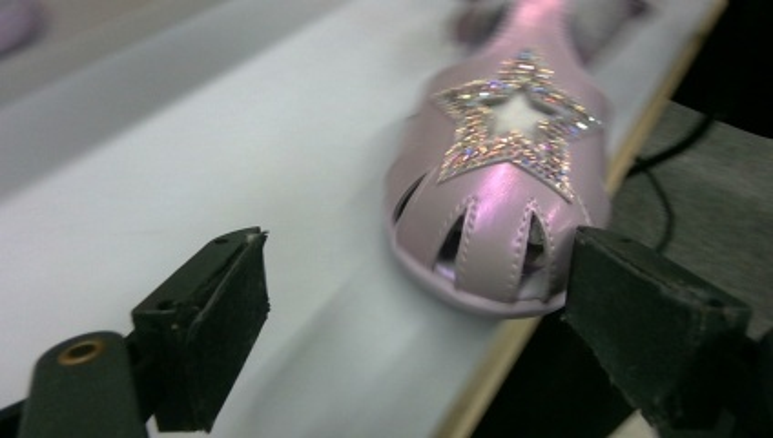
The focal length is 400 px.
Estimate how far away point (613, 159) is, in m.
0.17
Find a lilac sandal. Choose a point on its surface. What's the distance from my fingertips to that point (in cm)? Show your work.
Where the fingertips would meet: at (420, 245), depth ≈ 11.4 cm
Lilac sandal: at (494, 177), depth ≈ 10.5 cm
Ahead = object depth - fingertip depth = 10.5 - 11.4 = -0.9 cm
Right of the fingertips ≈ 1.9 cm
Down from the fingertips ≈ -1.8 cm
Straight-line distance = √(ahead² + right² + down²) = √((-0.9)² + 1.9² + (-1.8)²) = 2.8 cm
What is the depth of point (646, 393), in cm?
7.0
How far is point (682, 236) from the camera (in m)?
0.72
